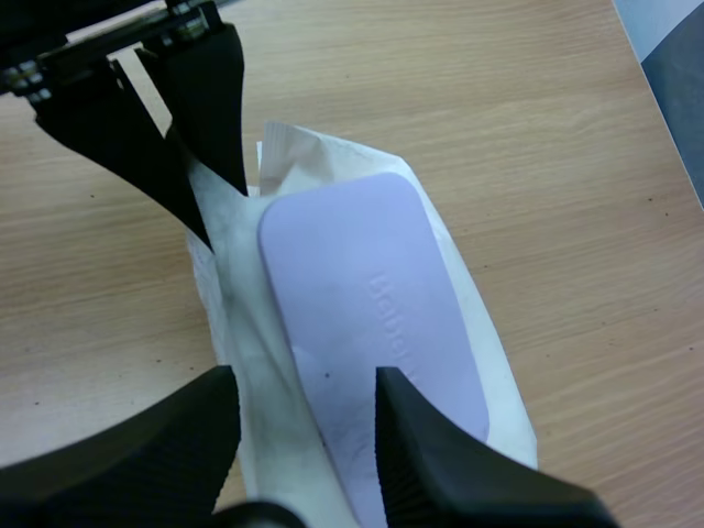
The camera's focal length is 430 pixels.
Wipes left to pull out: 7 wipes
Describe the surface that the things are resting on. It is a light brown surface with a wood grain.
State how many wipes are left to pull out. There are 7 wipes left to pull out.
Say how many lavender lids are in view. There is one lavender lid.
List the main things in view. White pack with a lavender lid, black gripper jaws, wood-grain surface
Compared with the pack seen at 237,319, is pixel 48,171 closer to the camera? No.
